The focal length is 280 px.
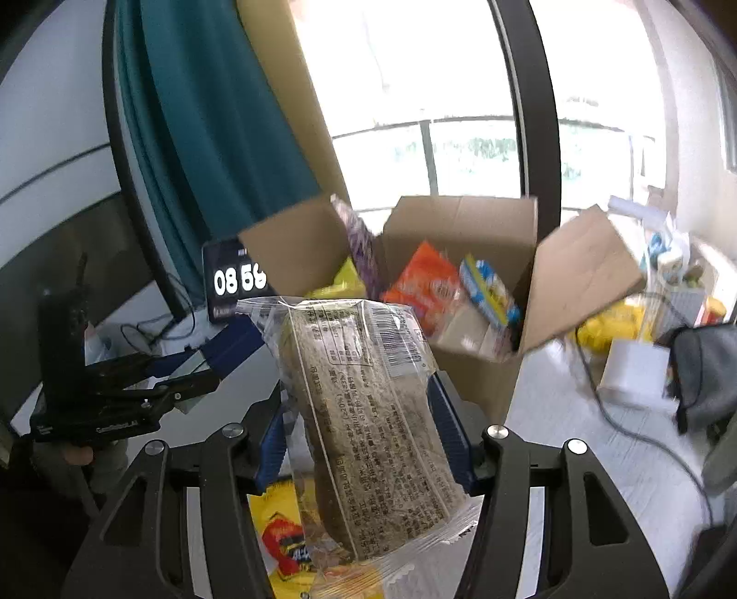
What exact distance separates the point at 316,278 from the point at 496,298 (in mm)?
236

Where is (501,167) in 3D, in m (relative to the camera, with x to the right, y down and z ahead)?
(0.913, -0.897, 1.591)

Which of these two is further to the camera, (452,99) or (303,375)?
(452,99)

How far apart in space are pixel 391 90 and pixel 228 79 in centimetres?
86.9

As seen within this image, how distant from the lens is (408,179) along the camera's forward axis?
1890 mm

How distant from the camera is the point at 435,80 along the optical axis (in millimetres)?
1386

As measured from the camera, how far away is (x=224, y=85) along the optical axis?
355 mm

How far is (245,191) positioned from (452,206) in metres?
0.398

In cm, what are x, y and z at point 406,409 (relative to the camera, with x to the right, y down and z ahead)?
(1.9, 5.0, 12.2)

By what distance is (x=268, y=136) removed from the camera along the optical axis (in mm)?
394

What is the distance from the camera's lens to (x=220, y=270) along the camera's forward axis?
1.756ft

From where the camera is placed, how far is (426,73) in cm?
136.8

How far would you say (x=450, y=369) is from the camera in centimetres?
22.4

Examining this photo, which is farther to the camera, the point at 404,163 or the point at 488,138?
the point at 404,163

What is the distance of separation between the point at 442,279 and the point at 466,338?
3.55 inches

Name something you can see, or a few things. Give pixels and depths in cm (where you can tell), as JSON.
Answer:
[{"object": "clear-wrapped brown bread pack", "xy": [368, 414]}, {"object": "white block", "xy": [635, 373]}, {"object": "cardboard box", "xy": [474, 368], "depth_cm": 21.1}, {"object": "grey bag", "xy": [704, 368]}]

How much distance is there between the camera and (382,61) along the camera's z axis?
0.856 metres
